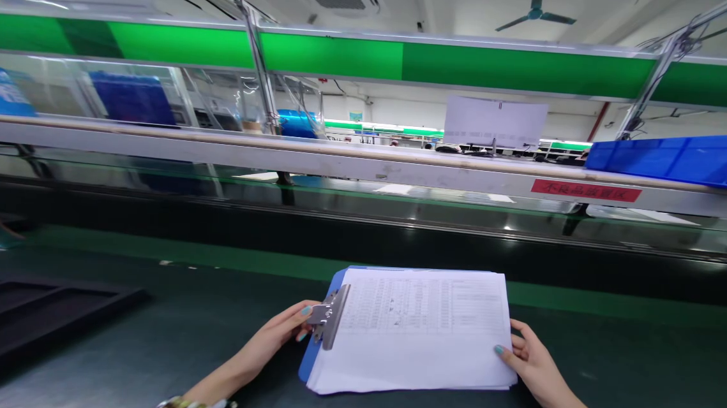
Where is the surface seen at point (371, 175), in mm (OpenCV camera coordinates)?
(15, -66, 369)

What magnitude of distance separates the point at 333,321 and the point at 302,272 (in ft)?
1.039

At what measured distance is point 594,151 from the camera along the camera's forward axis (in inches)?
15.33

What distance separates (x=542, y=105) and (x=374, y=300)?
3.965 feet

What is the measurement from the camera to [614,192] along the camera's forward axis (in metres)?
0.210

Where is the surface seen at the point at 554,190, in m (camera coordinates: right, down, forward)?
(0.304, -0.032, 0.248)

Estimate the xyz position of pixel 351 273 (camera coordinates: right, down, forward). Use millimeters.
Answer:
(-21, 181, 419)

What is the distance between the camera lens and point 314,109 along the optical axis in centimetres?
321.3

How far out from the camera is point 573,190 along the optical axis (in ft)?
0.774

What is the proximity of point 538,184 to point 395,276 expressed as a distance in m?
0.346

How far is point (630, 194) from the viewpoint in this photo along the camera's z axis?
0.656 feet

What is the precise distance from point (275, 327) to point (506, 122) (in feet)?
3.709

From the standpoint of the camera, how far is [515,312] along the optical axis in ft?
1.235

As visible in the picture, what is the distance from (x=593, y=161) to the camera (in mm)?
389

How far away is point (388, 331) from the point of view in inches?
13.30

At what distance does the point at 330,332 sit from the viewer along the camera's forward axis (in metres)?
0.363
